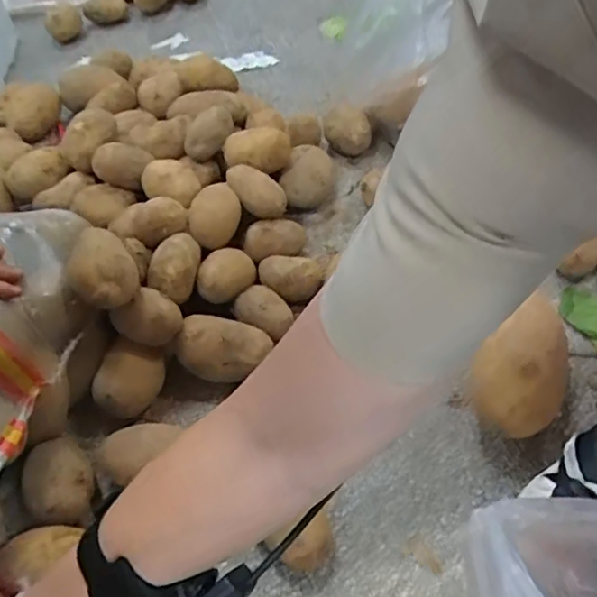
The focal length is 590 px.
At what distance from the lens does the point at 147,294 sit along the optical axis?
63.9cm

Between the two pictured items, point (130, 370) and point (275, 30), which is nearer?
point (130, 370)

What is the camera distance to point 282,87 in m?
1.02

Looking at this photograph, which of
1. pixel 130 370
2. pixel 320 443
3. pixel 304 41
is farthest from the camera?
pixel 304 41

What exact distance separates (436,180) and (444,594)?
441 millimetres

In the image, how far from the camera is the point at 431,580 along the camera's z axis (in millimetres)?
537

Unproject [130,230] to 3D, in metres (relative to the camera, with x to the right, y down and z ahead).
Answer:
(-0.210, -0.085, 0.739)

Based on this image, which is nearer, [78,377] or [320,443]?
[320,443]

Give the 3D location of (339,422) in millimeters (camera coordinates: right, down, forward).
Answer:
(20, 61, 290)

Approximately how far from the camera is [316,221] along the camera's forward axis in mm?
836

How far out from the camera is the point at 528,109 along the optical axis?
0.19 m

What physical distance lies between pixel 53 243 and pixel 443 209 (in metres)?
0.53

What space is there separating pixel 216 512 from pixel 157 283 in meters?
0.39

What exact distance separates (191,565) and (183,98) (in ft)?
2.32

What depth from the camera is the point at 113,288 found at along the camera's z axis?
1.982ft

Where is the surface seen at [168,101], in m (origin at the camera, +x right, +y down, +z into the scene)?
(-0.212, -0.320, 0.961)

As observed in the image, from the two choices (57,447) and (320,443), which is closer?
(320,443)

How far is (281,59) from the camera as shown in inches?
43.10

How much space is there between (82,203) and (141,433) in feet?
1.24

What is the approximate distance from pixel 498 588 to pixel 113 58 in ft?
3.54

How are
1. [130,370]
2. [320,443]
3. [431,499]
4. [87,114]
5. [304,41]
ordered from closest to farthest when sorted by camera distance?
1. [320,443]
2. [431,499]
3. [130,370]
4. [87,114]
5. [304,41]

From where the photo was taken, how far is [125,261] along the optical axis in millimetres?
610

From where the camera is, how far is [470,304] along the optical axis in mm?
241
